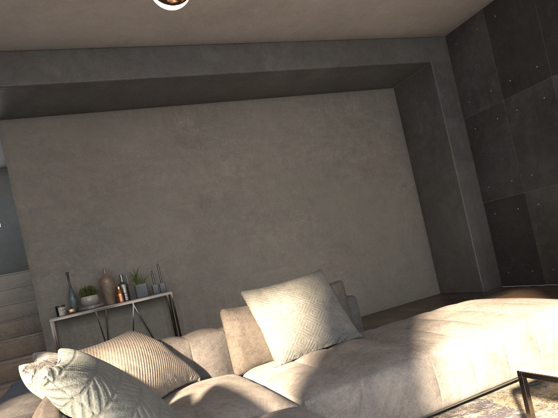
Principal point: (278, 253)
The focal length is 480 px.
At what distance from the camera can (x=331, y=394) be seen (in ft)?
6.43

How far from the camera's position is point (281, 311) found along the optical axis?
2.59 metres

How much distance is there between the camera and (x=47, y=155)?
4677 mm

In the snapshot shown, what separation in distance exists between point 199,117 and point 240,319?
3286 millimetres

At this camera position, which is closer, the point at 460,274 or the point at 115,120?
the point at 115,120

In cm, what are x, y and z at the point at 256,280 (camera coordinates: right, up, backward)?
(-25, -31, -535)

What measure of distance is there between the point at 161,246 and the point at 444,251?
3.46m

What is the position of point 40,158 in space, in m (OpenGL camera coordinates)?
(-2.31, 0.92, -4.65)

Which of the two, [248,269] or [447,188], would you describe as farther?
[447,188]

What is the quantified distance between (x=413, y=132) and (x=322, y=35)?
1.85 m

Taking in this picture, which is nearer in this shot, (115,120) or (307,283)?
(307,283)

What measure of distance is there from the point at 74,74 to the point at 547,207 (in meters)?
4.72

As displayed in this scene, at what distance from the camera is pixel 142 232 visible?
4942mm

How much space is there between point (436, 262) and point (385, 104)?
2147 mm

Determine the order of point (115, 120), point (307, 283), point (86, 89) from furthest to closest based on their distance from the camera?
point (115, 120)
point (86, 89)
point (307, 283)

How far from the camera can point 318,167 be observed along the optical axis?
577 centimetres

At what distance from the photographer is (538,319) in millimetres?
2422

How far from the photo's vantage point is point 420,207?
6276mm

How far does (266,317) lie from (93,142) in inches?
128

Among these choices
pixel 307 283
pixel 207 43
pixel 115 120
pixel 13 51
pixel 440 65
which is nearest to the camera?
pixel 307 283

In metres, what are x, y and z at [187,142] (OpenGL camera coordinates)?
(-0.99, 1.20, -5.21)

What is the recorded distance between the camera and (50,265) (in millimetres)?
4598

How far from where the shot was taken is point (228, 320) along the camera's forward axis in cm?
264
